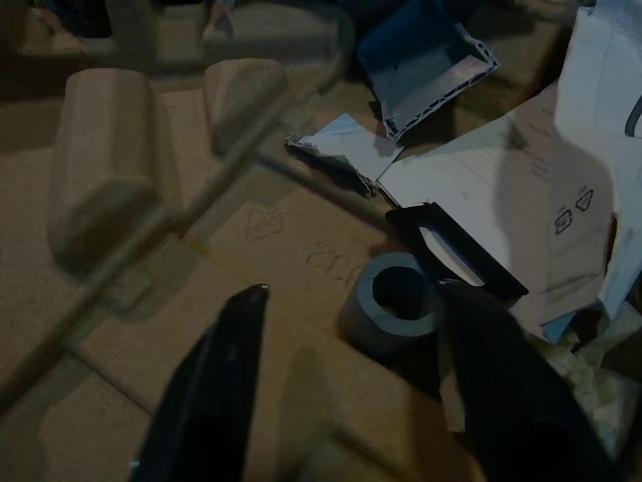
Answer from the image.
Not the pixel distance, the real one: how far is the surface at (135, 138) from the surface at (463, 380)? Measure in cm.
About 12.7 cm, straight-line.
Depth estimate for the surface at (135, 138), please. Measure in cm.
14.0 cm, roughly.
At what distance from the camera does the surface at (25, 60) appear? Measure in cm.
I'd say 17.5 cm.
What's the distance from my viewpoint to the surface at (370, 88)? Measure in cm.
Depth: 20.7 cm.
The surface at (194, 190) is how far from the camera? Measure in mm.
Roughly 151 mm.
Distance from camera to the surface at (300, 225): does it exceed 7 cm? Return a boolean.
True
